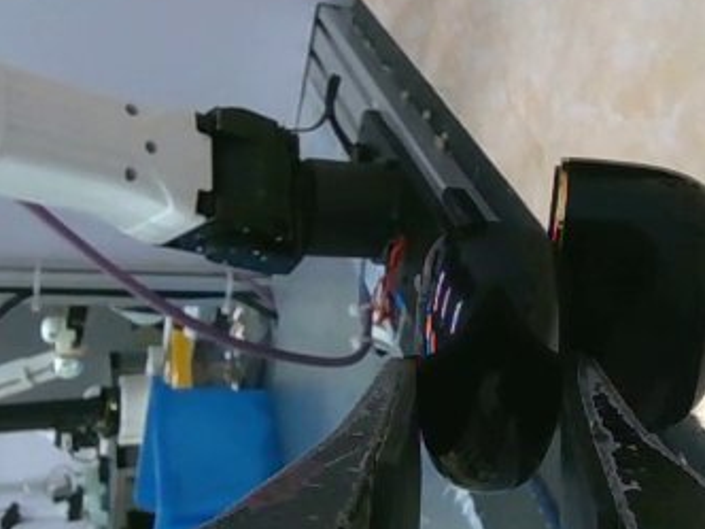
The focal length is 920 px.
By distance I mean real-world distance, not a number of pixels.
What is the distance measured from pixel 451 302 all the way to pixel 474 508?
0.378 metres

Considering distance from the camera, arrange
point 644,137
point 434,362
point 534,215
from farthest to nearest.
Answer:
point 534,215 → point 644,137 → point 434,362

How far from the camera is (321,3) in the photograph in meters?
0.844

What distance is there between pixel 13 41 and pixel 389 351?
0.430 metres

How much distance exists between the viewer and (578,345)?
13.6 cm

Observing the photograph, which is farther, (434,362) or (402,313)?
(402,313)

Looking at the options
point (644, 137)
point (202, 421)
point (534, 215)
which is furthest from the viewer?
point (202, 421)

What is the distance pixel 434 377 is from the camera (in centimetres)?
13.1

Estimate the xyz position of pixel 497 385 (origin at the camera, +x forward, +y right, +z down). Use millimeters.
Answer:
(127, 21, 17)

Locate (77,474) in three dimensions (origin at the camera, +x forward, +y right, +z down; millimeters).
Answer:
(3369, -915, 717)

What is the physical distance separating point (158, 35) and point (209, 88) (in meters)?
0.065

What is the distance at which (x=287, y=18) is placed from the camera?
0.846 metres

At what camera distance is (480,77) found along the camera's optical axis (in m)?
0.506

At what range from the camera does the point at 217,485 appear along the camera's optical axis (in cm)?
86.1

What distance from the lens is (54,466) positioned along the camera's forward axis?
376.9cm

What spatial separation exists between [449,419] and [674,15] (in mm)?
259

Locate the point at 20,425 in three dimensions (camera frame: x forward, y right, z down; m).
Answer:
(1.504, -0.491, 0.243)

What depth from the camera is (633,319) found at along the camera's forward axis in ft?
0.442

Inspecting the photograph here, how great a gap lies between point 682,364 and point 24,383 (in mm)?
1461

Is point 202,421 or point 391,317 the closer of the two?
point 391,317

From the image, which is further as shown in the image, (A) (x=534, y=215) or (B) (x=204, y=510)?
(B) (x=204, y=510)

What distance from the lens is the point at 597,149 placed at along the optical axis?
38.7cm

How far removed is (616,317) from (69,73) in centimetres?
76.9
